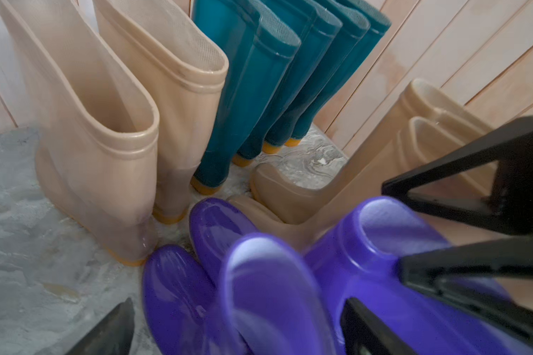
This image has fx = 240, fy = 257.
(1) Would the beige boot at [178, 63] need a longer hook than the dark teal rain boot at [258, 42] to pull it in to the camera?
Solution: no
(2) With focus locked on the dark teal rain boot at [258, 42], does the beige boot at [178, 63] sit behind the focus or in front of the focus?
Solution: in front of the focus
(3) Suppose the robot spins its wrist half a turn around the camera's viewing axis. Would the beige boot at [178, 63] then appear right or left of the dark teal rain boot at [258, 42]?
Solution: right
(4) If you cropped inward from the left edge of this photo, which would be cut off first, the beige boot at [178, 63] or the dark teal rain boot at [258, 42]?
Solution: the beige boot
